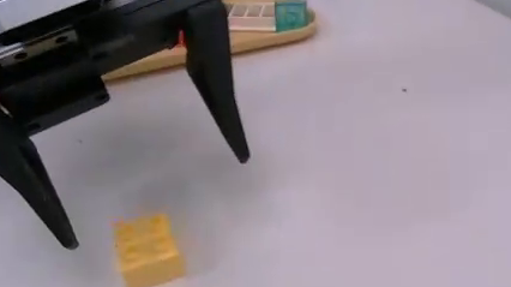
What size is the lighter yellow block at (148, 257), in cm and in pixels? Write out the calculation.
Actual span ≈ 3.7 cm
Edges: (136, 221), (157, 283)
Apparent span = √((157 - 136)² + (283 - 221)²) = 65 px
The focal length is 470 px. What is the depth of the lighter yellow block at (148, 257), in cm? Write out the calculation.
Distance from the camera = focal length · actual span / apparent span = 470 · 3.7 / 65 = 26.8 cm
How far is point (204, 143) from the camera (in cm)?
35.4
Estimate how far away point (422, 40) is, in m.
0.466
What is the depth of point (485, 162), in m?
0.321
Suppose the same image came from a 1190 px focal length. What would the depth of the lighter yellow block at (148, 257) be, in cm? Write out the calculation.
Distance from the camera = focal length · actual span / apparent span = 1190 · 3.7 / 65 = 67.7 cm
